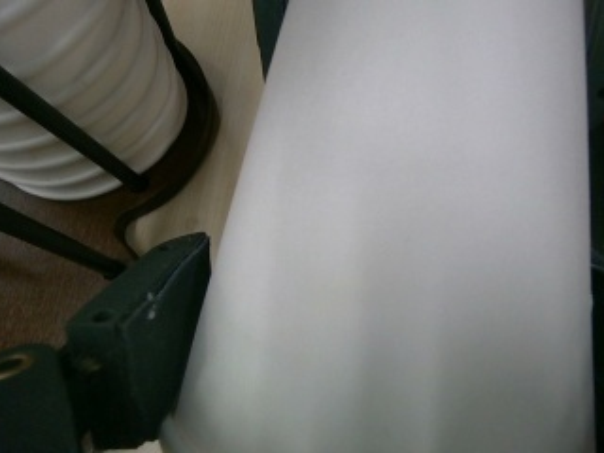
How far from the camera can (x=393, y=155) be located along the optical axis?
0.194 feet

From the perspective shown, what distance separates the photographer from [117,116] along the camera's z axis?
15.2 centimetres

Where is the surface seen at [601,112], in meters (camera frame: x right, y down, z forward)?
(0.070, -0.027, 0.089)

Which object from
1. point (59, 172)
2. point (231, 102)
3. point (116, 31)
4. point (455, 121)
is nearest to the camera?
point (455, 121)

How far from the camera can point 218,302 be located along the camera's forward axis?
69 mm

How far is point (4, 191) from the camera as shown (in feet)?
0.605

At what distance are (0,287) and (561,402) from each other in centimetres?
19.3

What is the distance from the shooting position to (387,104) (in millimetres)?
61

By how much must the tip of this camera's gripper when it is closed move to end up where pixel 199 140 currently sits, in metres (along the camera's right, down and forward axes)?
(-0.066, -0.047, 0.079)

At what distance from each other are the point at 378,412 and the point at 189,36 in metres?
0.218

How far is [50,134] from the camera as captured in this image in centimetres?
14.0

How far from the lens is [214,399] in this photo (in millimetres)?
67

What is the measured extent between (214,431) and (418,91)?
6.1cm

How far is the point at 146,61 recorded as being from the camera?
15.4cm

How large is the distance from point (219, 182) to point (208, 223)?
0.81 inches

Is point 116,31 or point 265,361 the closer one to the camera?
point 265,361

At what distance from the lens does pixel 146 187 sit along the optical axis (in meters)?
0.182

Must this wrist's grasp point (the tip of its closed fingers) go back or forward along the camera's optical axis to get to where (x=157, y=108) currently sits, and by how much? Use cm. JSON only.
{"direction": "forward", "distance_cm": 5.7}

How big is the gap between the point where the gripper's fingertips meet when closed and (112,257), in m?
0.115

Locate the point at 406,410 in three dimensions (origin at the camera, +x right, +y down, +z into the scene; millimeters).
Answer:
(14, 25, 54)

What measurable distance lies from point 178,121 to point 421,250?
0.155m

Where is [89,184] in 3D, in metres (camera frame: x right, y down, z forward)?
(-0.084, -0.017, 0.172)

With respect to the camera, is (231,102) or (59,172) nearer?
(59,172)

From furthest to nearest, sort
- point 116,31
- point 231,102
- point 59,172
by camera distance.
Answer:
point 231,102 → point 59,172 → point 116,31

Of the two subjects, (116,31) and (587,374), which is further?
(116,31)

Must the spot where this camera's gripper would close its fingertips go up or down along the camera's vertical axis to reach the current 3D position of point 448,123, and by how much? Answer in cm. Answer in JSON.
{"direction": "up", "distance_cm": 2.3}

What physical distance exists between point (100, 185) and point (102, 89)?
4.9 centimetres
